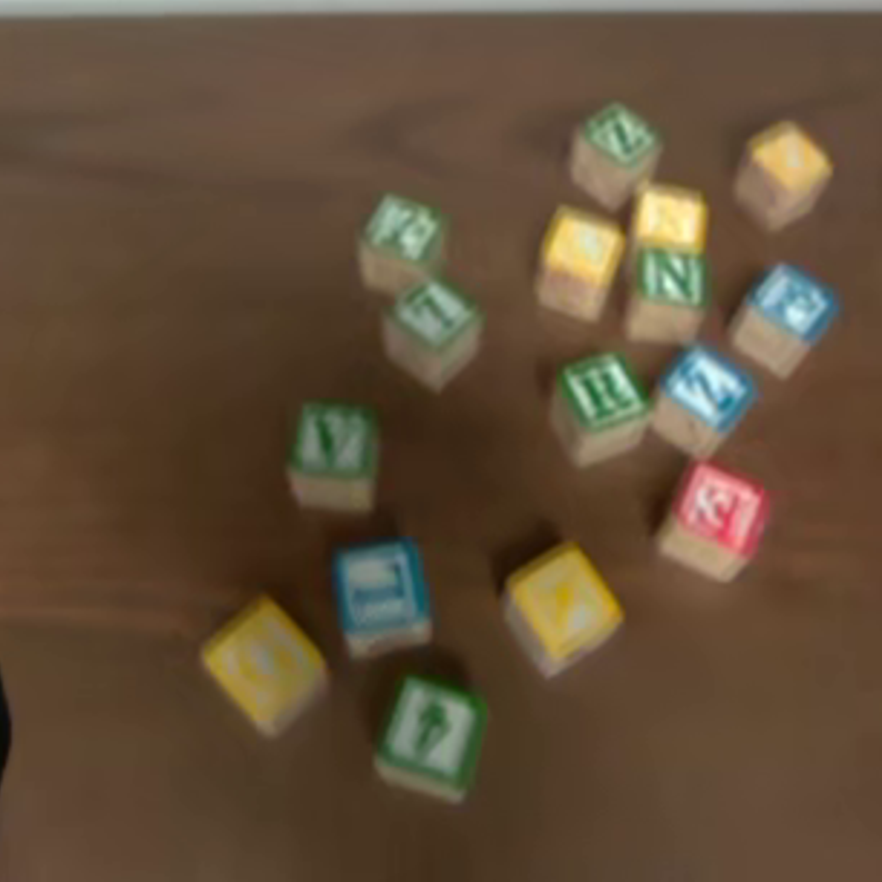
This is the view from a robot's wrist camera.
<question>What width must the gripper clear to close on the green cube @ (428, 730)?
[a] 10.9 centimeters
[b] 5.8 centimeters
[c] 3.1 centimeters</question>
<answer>[c]</answer>
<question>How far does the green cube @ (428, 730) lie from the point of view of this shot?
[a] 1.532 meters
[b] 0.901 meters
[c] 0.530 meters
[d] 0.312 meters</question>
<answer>[d]</answer>
